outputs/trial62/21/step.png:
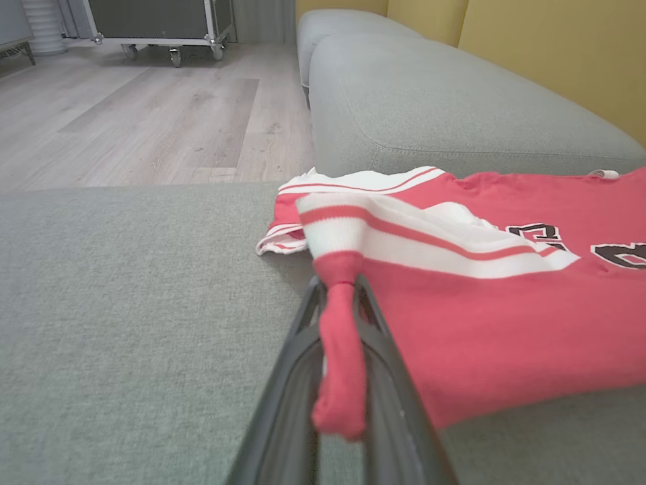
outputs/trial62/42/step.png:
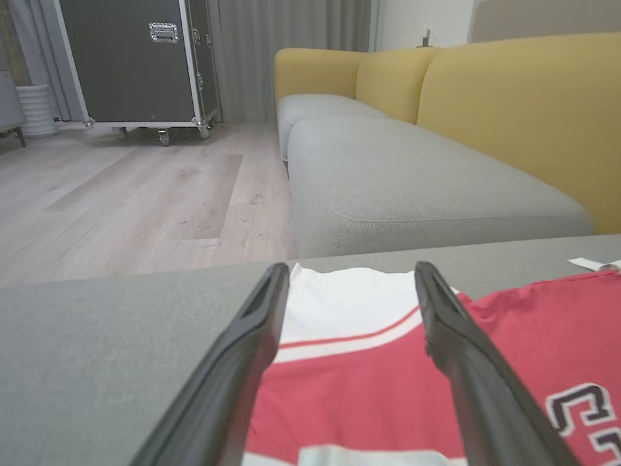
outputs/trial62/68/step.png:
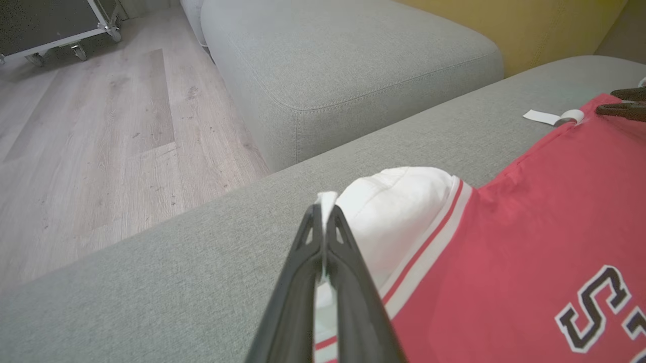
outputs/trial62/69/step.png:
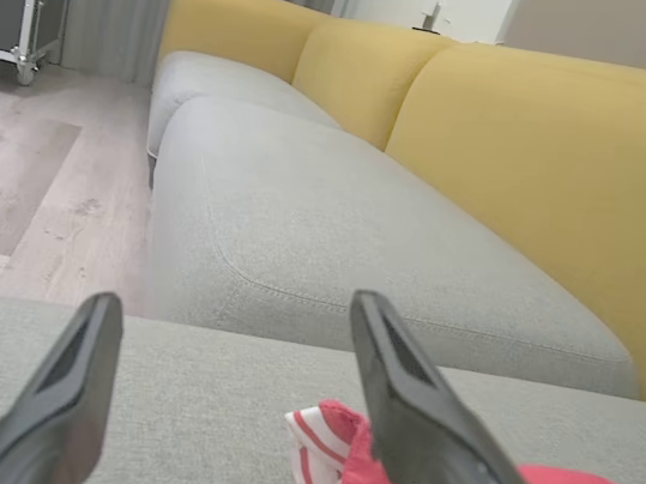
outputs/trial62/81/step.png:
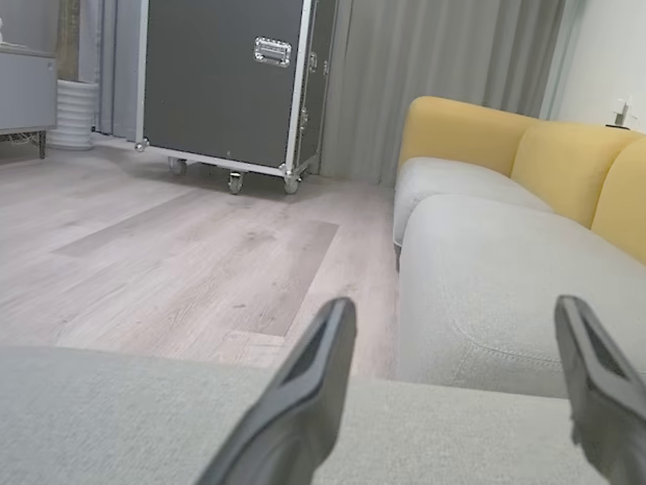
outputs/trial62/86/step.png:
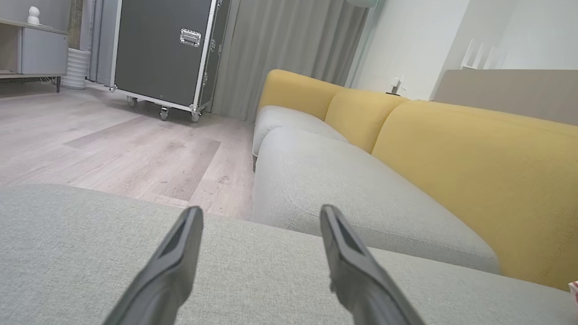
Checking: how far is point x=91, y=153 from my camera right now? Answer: 1413 mm
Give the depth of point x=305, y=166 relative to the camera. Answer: 902 mm
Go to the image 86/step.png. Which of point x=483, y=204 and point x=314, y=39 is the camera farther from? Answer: Point x=314, y=39
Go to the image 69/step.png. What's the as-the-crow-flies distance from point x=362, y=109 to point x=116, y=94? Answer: 1645 mm
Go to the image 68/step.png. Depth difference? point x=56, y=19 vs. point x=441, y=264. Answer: 1273 mm
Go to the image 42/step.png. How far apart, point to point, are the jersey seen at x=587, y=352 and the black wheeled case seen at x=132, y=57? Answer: 2594 mm
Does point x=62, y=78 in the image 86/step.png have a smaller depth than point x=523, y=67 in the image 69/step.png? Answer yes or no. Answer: No
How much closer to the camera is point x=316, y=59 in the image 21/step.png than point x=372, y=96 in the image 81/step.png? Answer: 2415 mm
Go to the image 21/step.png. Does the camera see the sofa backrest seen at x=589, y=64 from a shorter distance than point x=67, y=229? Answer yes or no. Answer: No
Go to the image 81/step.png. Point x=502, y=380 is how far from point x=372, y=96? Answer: 3229 mm
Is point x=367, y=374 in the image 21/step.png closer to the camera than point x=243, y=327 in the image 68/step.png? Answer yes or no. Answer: Yes
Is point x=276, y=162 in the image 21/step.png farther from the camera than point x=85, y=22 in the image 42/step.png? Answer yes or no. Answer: No
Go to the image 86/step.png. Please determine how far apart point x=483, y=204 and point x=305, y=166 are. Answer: 520 mm
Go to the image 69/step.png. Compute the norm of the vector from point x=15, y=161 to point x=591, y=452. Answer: 1640 mm
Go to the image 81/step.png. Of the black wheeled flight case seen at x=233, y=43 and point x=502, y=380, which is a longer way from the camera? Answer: The black wheeled flight case seen at x=233, y=43
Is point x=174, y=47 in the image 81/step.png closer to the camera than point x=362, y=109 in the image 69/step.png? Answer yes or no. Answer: No
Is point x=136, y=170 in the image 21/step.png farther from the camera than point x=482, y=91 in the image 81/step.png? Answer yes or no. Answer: No
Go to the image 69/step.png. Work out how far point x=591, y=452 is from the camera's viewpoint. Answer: 394 mm
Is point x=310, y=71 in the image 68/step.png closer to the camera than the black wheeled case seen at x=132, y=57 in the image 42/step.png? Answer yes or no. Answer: Yes
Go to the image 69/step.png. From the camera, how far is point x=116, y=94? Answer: 2954 mm
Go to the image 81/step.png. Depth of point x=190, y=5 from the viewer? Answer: 2497 mm
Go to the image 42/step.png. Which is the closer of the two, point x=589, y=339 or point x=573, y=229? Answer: Point x=589, y=339
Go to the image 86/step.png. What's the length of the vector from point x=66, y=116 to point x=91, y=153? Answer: 718 mm
